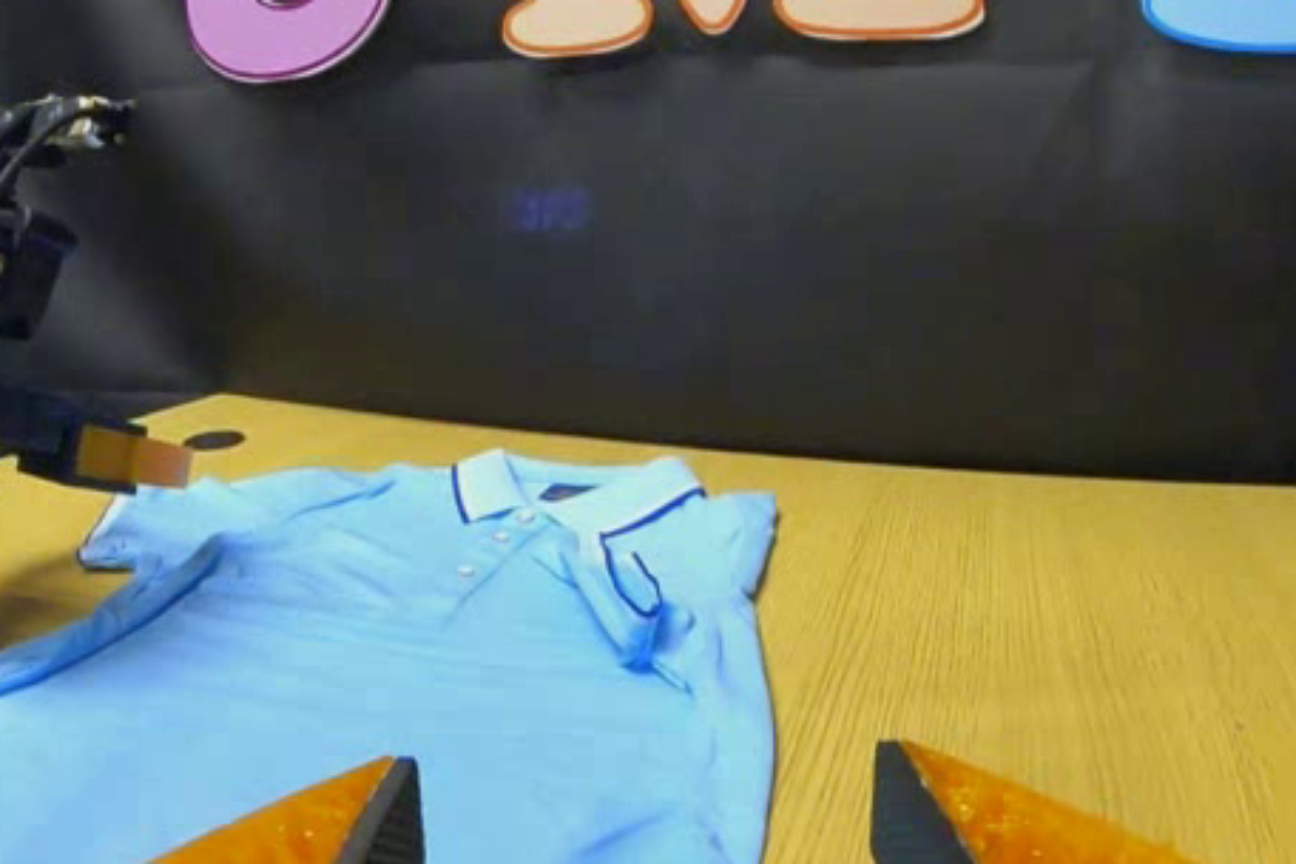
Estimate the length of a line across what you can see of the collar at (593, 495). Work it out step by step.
Physical size ≈ 15.5 cm
Opposite edges: (452, 491), (685, 499)
Apparent size = √((685 − 452)² + (499 − 491)²) = 233 px
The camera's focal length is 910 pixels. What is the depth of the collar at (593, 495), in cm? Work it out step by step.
Distance from the camera = focal length × physical size / apparent size = 910 × 15.5 / 233 = 60.5 cm
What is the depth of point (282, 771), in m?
0.301
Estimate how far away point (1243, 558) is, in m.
0.447
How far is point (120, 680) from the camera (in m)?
0.342
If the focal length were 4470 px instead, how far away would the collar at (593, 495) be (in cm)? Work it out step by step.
Distance from the camera = focal length × physical size / apparent size = 4470 × 15.5 / 233 = 297.4 cm
